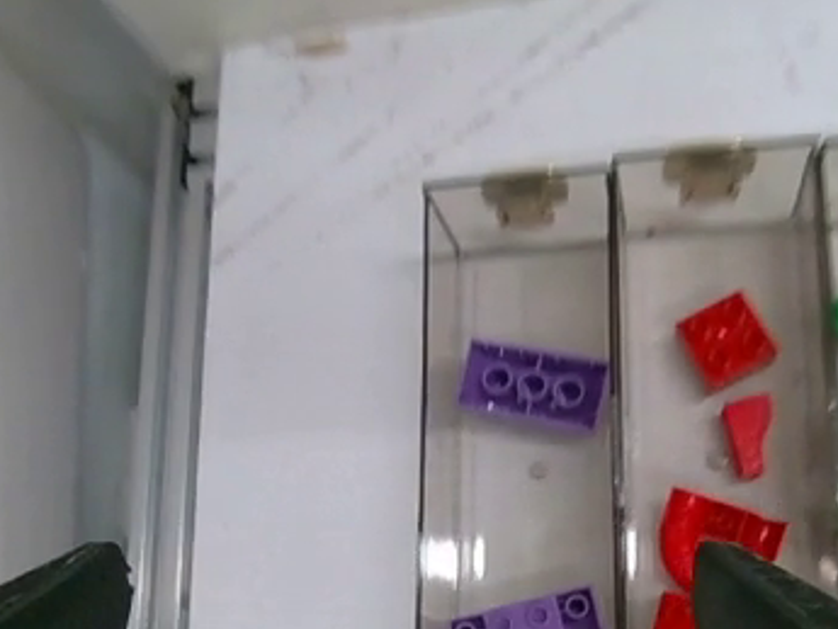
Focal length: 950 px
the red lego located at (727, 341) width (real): 0.032 metres
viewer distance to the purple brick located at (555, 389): 0.413 metres
